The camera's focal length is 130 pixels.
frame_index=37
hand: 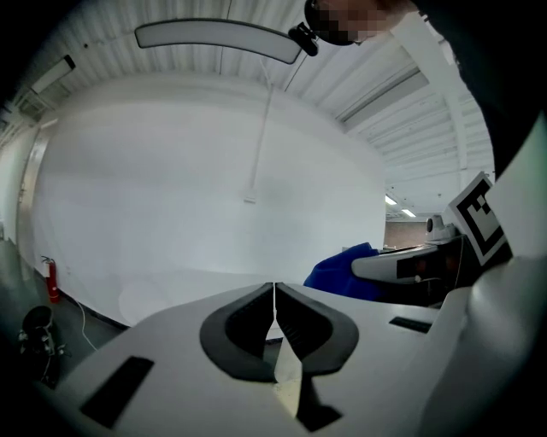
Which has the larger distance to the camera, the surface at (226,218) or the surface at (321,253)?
the surface at (321,253)

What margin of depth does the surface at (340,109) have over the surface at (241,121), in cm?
about 21.0 centimetres

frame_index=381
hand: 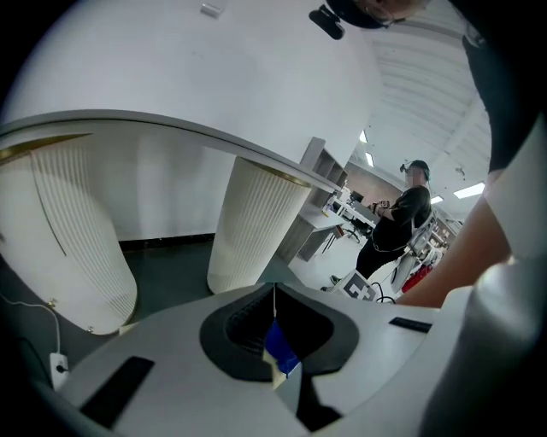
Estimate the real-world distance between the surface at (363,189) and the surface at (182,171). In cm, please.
about 535.9 centimetres

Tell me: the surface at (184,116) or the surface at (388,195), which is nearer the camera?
the surface at (184,116)

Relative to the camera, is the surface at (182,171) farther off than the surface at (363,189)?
no

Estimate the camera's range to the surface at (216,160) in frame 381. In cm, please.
about 61.3 centimetres

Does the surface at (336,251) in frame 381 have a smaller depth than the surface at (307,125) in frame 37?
no

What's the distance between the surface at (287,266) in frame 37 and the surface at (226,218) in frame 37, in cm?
about 58.6 centimetres

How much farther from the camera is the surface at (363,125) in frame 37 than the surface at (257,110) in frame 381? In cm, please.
45.6 centimetres

